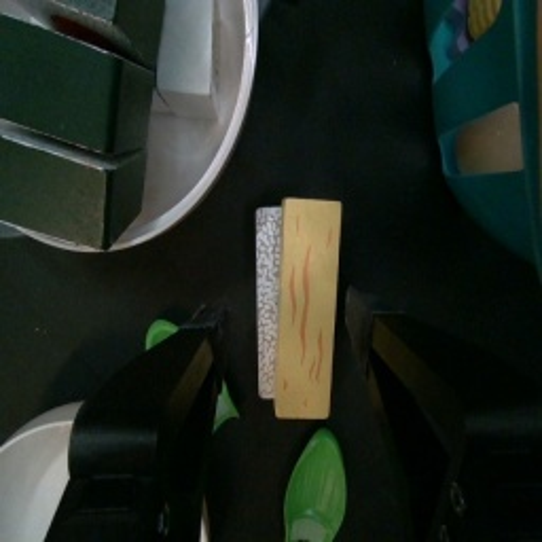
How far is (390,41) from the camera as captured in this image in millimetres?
184

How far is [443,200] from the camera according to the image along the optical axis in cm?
19.3

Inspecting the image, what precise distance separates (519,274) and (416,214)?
7.1 centimetres

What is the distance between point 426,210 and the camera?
0.19 metres

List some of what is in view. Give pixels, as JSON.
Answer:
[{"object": "green sushi rolls", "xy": [75, 117]}, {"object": "white plate", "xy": [212, 161]}, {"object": "teal basket", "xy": [492, 106]}, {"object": "yellow-and-grey sponge block", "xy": [295, 303]}]

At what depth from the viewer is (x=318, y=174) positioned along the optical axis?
189mm

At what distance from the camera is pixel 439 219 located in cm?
19.4

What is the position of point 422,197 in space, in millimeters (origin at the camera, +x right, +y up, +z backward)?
(87, 31, -192)

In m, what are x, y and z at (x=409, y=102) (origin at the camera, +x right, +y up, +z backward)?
(0.078, 0.071, -0.188)

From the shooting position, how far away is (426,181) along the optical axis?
0.629ft

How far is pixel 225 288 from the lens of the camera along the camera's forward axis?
0.630ft

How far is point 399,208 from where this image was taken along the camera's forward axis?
0.19 m
